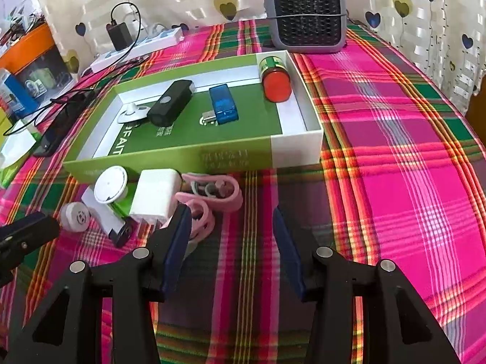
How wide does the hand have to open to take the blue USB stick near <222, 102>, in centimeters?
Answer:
2.2 centimeters
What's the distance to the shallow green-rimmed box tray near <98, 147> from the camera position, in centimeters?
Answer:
23.4 centimeters
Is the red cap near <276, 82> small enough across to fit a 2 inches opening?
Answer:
Yep
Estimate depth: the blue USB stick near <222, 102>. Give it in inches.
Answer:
8.5 inches
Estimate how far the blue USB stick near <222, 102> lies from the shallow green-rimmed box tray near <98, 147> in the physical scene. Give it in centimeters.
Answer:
15.9 centimeters
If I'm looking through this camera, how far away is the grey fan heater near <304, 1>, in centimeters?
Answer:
23.5 centimeters
